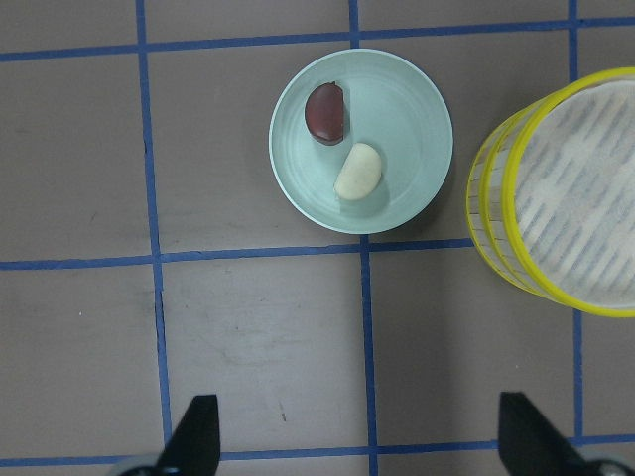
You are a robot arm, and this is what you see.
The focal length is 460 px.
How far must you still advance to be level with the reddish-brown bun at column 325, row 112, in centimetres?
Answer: 33.5 cm
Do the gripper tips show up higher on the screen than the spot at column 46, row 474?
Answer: yes
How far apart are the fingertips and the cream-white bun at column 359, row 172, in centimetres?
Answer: 34.7 cm
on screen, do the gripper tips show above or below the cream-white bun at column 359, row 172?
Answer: below
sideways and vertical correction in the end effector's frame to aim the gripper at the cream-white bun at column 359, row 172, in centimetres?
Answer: 2.9 cm right / 9.4 cm up
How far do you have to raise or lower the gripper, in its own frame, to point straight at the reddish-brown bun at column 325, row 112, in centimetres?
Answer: 15.5 cm up
